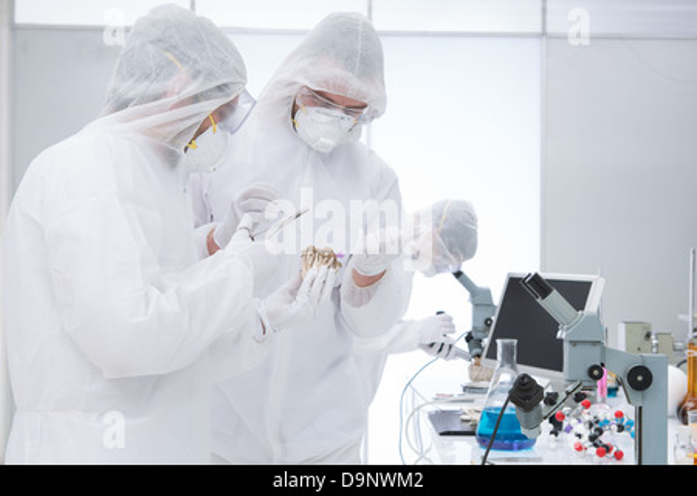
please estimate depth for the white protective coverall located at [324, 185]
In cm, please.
208.3
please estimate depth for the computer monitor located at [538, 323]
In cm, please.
208.9
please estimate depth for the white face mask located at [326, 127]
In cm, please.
198.2
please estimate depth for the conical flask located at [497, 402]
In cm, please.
197.6
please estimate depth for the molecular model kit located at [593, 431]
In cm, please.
195.5
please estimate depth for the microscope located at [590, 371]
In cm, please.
155.3
